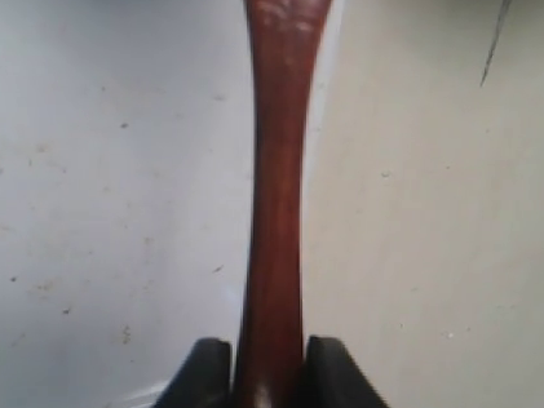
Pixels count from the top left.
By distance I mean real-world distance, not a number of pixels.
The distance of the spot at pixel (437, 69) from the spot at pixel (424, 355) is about 22 centimeters.
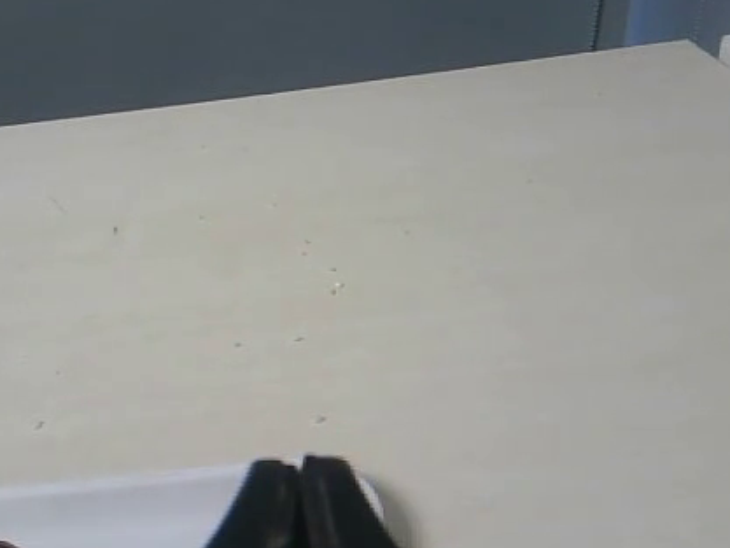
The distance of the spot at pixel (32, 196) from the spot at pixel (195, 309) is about 18 centimeters.
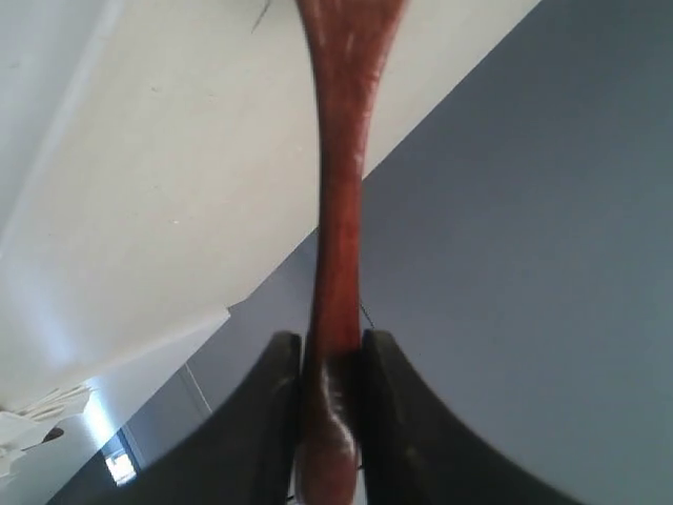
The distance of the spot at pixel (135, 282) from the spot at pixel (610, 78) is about 61 centimeters.
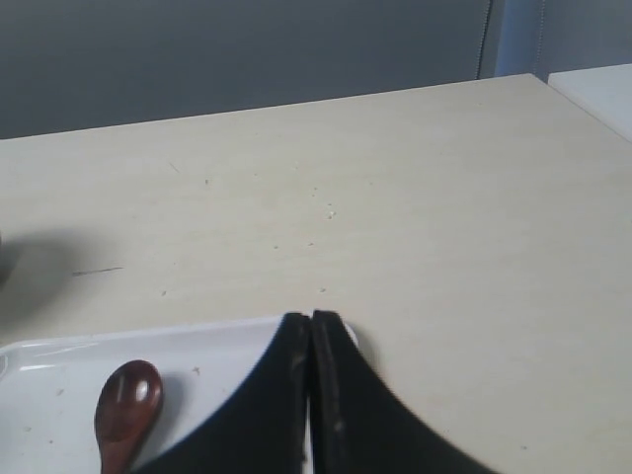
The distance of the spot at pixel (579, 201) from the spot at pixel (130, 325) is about 39 centimeters.
